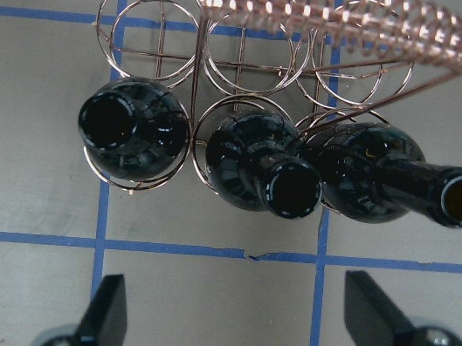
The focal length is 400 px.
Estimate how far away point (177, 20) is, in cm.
43.5
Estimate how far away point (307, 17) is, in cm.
19.9
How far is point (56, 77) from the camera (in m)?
0.430
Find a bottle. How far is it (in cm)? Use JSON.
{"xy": [134, 128], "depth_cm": 18.1}
